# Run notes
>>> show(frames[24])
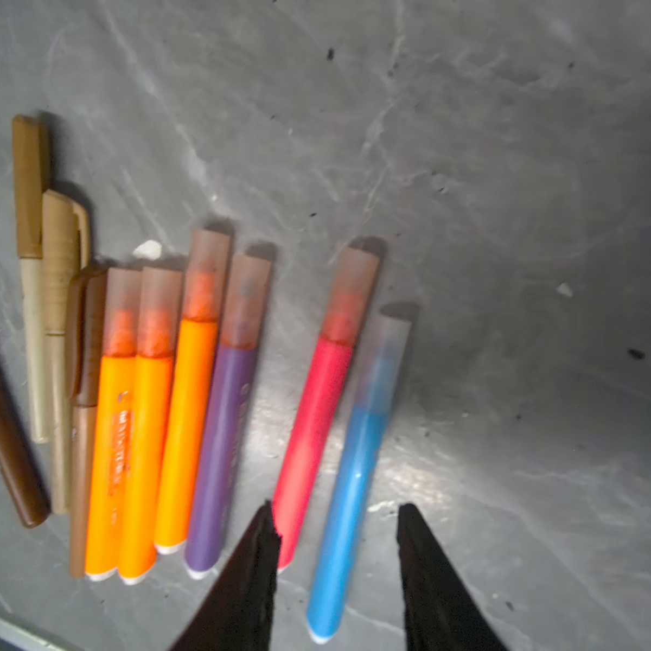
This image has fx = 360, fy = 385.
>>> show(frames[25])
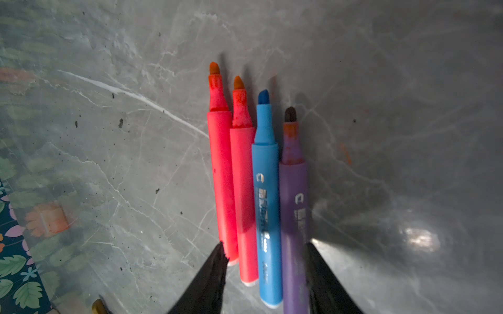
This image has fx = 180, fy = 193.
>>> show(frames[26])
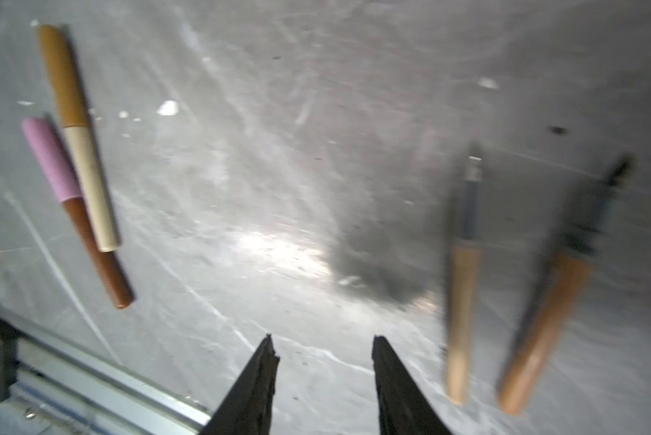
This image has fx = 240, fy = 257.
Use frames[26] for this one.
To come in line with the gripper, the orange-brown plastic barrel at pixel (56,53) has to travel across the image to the right.
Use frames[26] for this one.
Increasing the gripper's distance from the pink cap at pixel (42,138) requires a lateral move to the right.
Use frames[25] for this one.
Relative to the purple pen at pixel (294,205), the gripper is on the left.
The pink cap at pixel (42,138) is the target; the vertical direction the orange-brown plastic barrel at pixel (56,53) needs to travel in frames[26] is down.
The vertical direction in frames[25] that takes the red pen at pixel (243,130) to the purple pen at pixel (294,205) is down.
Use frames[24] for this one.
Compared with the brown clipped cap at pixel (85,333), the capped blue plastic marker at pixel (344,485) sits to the right in the photo.
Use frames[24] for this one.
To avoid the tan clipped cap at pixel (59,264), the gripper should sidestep right.
